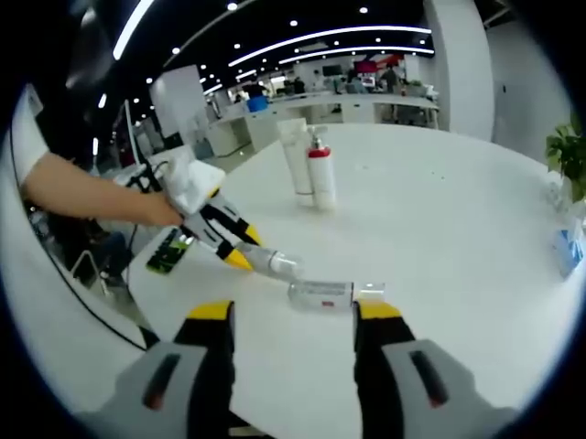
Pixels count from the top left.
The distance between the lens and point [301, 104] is 238.8 cm.
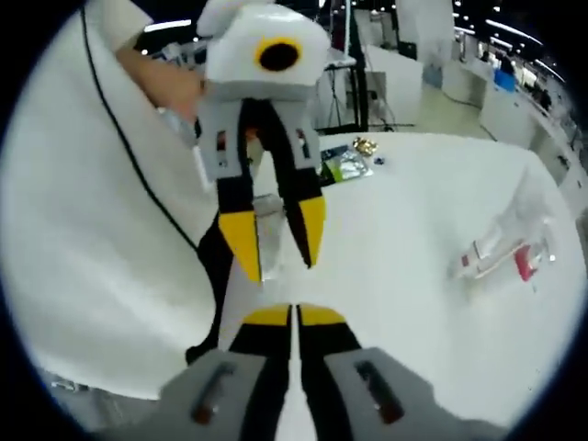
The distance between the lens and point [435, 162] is 34.8 cm.
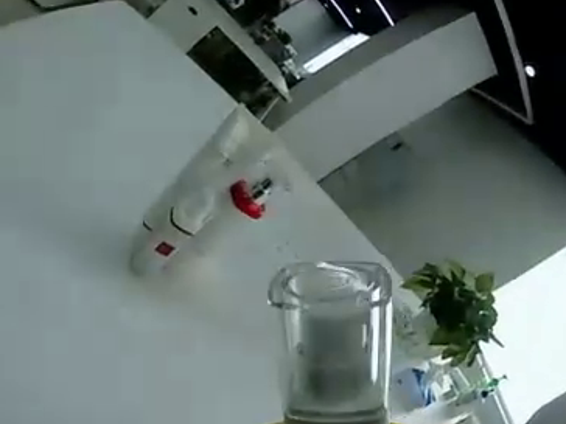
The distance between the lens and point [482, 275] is 96.2 cm.
